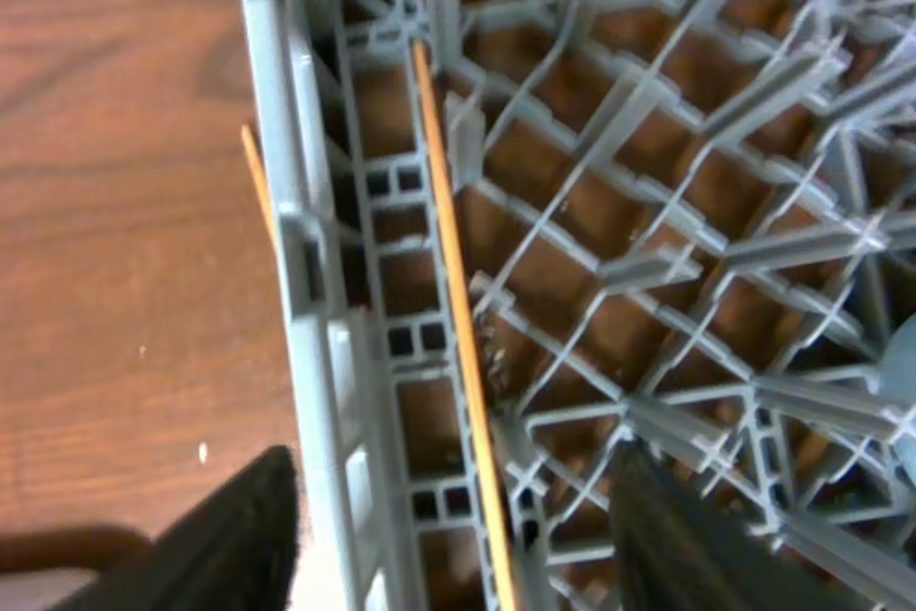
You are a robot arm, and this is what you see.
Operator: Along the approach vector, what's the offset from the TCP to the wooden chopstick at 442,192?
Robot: About 15.5cm.
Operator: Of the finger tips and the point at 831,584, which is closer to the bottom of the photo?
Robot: The point at 831,584.
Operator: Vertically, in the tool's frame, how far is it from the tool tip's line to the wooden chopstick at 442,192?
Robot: Up by 0.4cm.
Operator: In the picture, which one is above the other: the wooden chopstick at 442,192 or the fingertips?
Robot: The wooden chopstick at 442,192.
